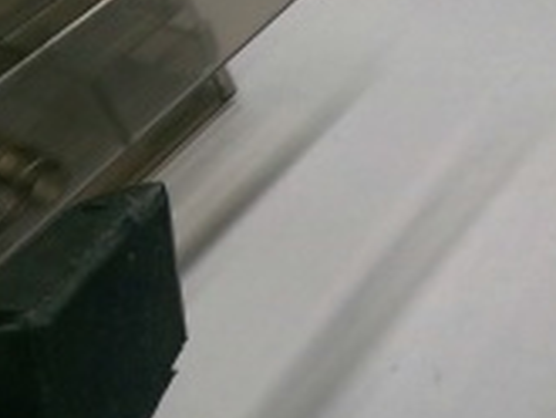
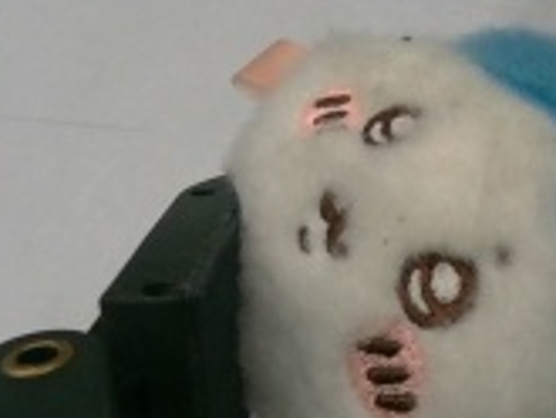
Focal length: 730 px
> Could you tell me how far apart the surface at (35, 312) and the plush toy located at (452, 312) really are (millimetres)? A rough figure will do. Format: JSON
{"answer_mm": 144}
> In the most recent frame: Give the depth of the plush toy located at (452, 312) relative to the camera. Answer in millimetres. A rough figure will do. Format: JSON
{"answer_mm": 72}
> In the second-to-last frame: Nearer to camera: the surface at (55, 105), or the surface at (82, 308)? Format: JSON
{"answer": "surface at (82, 308)"}
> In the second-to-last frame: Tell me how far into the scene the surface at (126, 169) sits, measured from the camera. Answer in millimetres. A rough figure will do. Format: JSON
{"answer_mm": 266}
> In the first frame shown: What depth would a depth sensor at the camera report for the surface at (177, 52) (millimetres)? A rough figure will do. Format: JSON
{"answer_mm": 171}
